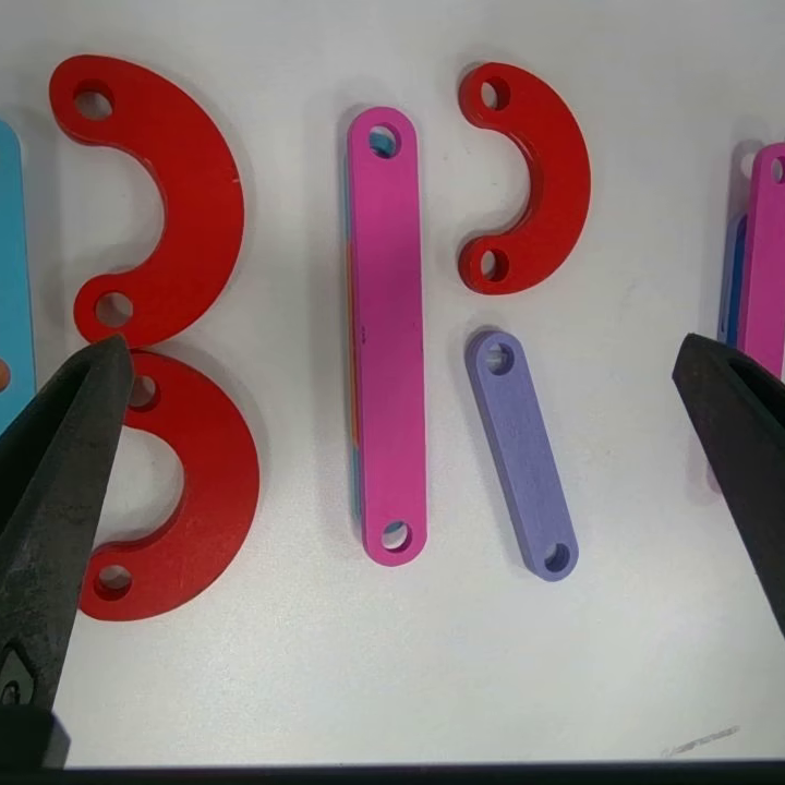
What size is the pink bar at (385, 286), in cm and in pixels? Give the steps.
Actual size ≈ 13.2 cm
Endpoints: (380, 107), (395, 565)
Apparent size = √((395 − 380)² + (565 − 107)²) = 458 px
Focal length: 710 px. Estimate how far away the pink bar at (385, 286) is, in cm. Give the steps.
Depth = focal length × actual size ÷ apparent size = 710 × 13.2 ÷ 458 = 20.5 cm
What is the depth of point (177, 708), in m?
0.201
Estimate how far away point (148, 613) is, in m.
0.187
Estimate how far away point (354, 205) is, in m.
0.196
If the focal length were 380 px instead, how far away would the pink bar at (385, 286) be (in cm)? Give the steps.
Depth = focal length × actual size ÷ apparent size = 380 × 13.2 ÷ 458 = 11.0 cm
